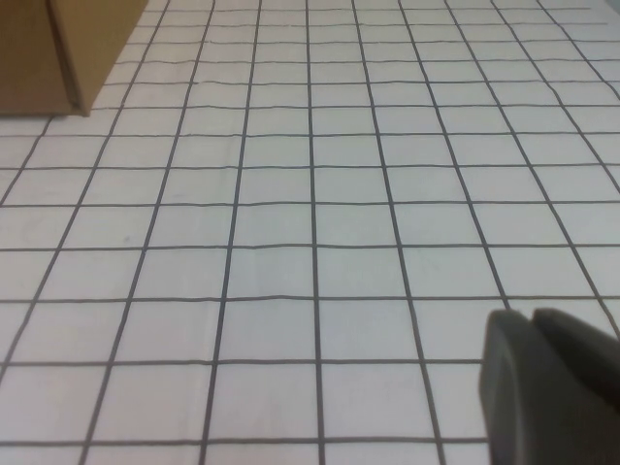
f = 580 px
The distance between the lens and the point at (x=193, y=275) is 30.6 cm.
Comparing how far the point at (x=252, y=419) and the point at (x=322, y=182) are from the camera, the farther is the point at (x=322, y=182).
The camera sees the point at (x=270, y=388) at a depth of 25.4 cm.
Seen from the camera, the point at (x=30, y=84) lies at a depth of 39.6 cm.
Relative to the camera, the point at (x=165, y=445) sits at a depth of 23.5 cm.
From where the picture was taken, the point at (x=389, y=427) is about 23.9 cm away.
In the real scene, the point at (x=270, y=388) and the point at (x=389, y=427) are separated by 5.3 cm, point to point.
